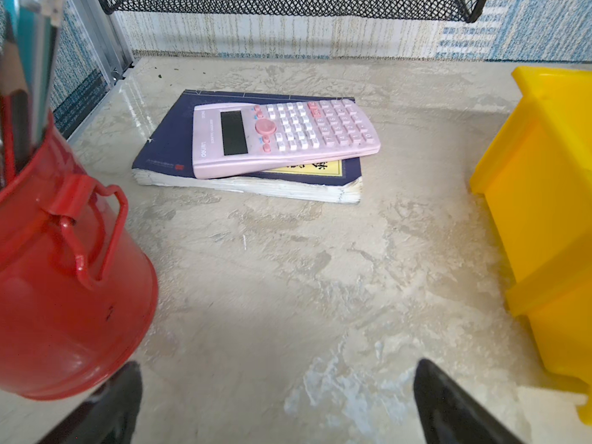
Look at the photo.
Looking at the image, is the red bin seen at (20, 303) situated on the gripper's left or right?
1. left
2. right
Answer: 1. left
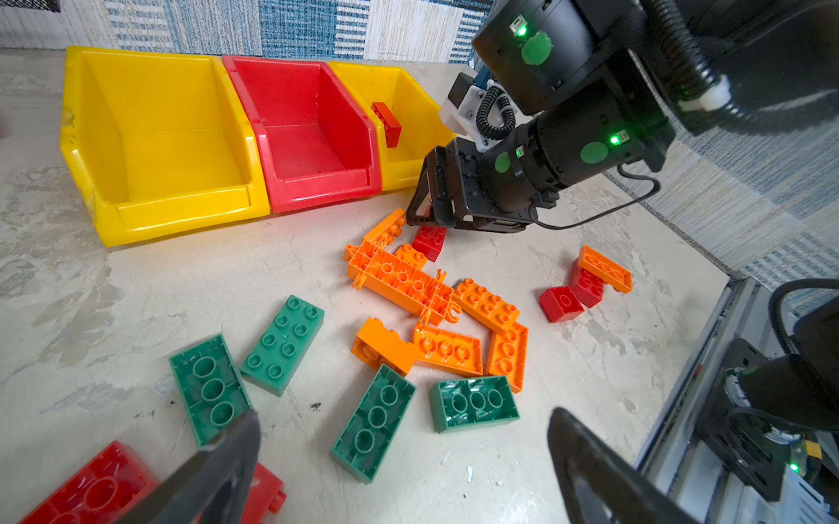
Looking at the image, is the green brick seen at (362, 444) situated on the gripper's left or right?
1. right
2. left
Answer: 2. left
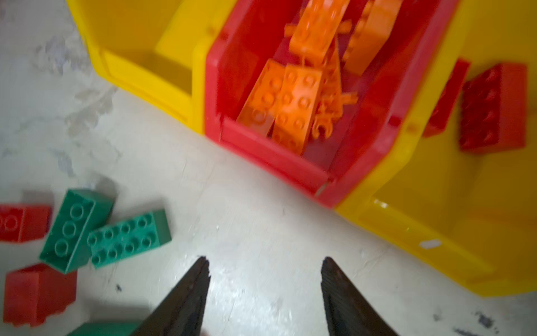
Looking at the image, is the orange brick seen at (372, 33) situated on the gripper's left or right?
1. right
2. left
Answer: 1. right
